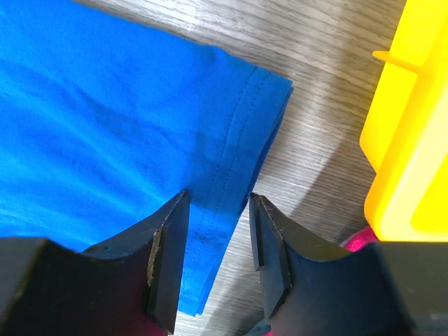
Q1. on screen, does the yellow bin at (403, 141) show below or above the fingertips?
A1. above

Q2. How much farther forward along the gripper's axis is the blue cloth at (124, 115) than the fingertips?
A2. 27 millimeters

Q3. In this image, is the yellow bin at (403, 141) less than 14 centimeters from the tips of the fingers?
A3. yes

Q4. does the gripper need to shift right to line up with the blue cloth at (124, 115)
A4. no

